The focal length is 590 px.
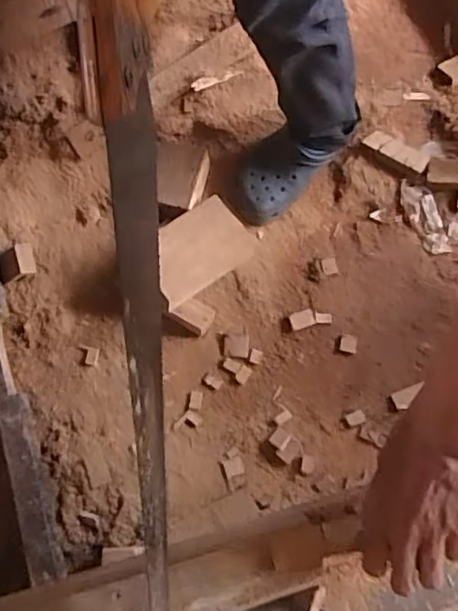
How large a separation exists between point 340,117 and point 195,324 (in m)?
0.401

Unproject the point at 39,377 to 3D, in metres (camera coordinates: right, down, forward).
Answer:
(-0.314, 0.118, 0.982)

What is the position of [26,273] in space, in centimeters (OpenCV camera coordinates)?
(-34.3, -5.5, 98.7)

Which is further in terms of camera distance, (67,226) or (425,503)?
(67,226)

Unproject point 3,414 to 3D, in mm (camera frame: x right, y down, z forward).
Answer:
(-339, 162, 897)

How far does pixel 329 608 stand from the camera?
1.902 ft

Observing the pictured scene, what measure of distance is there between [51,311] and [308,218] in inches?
18.61

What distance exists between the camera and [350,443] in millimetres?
940

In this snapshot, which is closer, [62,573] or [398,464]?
[398,464]

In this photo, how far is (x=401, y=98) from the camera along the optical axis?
3.609 feet

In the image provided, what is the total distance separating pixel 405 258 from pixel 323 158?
0.720ft

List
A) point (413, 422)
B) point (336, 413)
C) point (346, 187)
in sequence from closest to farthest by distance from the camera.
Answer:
point (413, 422) → point (336, 413) → point (346, 187)

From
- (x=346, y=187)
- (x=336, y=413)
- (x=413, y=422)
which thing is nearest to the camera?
(x=413, y=422)

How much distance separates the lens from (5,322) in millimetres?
993

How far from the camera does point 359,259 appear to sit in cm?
101.6

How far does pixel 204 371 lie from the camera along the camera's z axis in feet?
3.200

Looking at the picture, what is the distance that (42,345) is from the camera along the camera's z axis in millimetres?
994

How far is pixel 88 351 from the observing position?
0.981 metres

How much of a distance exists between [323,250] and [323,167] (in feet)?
0.508

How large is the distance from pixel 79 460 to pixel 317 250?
1.696ft

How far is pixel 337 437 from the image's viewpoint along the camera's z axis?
94.2 centimetres

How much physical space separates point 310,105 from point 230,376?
0.440 meters

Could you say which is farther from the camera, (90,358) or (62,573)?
(90,358)
